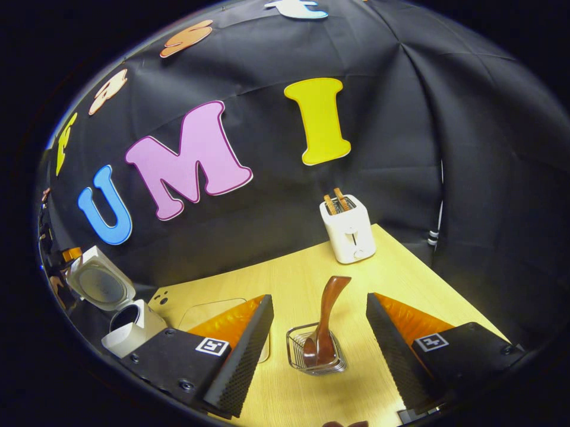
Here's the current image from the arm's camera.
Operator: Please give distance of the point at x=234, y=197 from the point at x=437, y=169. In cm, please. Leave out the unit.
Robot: 64.1
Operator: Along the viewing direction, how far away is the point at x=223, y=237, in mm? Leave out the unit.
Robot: 601
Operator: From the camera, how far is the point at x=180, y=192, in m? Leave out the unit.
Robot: 0.496
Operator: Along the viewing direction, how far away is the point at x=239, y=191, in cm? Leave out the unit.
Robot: 53.2
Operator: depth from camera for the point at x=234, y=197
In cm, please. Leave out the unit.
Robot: 53.9
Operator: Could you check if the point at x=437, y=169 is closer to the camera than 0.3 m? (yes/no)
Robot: no
